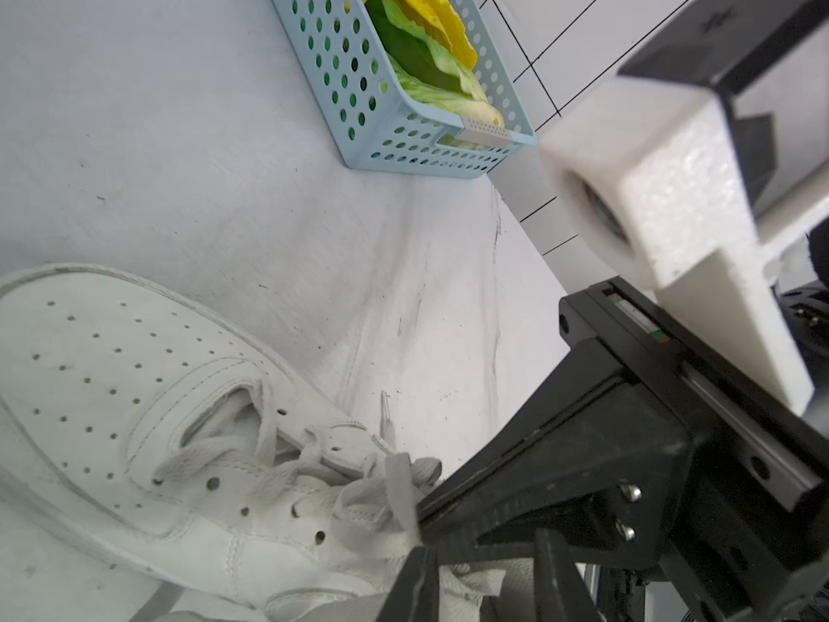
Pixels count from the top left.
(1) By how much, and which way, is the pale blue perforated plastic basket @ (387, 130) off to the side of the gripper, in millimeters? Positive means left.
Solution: 55
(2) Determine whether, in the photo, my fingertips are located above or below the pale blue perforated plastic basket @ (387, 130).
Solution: below
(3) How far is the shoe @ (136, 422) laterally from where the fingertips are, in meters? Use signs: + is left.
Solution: 0.106
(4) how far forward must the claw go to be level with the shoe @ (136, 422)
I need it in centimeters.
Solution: 4.0
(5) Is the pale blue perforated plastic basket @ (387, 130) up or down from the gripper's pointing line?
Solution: up
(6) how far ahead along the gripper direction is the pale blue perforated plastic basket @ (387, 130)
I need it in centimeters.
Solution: 25.2
